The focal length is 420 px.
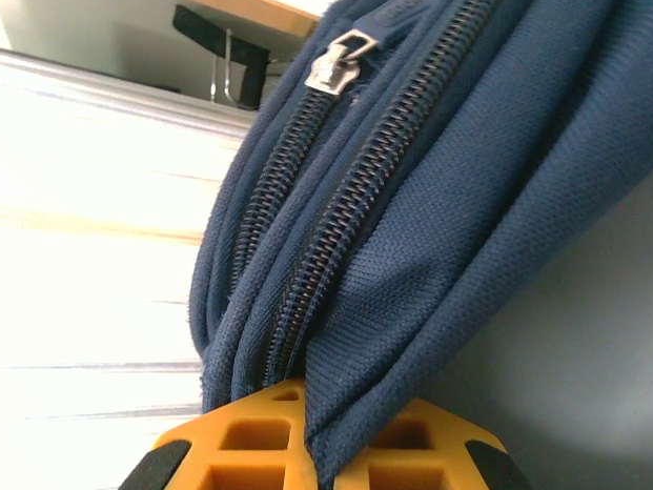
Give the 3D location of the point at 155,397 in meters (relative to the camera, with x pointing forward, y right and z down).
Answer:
(0.666, -0.277, 0.248)

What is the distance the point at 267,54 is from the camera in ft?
8.72

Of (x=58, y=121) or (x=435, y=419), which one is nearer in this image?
(x=435, y=419)

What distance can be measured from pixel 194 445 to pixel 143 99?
80.7 centimetres

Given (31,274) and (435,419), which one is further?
(31,274)

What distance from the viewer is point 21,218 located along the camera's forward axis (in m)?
0.64

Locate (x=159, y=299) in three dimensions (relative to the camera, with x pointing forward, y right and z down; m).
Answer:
(0.702, -0.284, 0.092)

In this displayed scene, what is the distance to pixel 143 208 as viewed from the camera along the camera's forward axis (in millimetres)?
721

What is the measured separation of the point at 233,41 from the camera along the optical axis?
2580 millimetres

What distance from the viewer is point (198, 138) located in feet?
2.58

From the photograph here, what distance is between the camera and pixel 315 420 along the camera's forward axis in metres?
0.06

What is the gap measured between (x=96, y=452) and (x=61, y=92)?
23.08 inches

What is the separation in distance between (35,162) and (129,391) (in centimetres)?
39.8

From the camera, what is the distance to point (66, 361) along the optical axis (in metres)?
0.62

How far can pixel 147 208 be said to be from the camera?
723mm

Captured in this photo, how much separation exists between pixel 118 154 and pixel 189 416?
466mm

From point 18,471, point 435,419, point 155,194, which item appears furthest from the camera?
point 155,194

